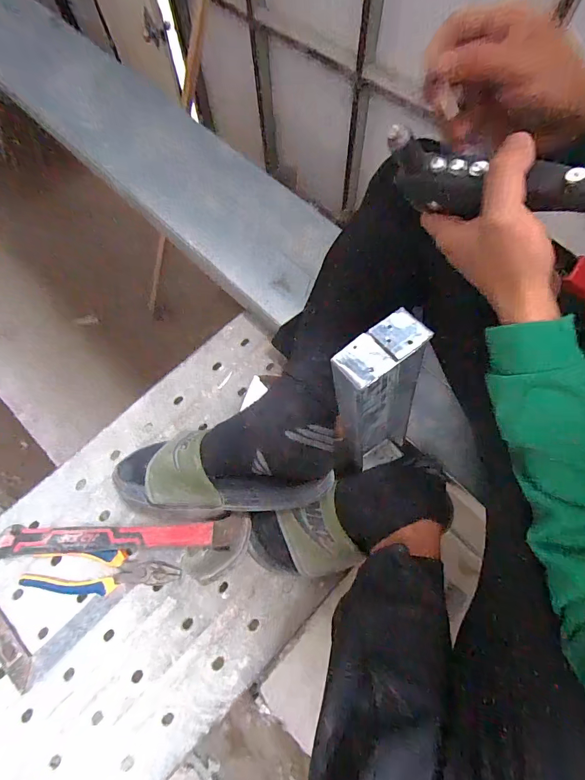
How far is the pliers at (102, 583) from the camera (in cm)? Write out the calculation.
Edge pixels: (18, 580), (180, 569)
Actual size across the view ≈ 21.1 cm
Apparent size = √((180 - 18)² + (580 - 569)²) = 162 px
Focal length ≈ 380 px
Depth = focal length × actual size / apparent size = 380 × 21.1 / 162 = 49.5 cm
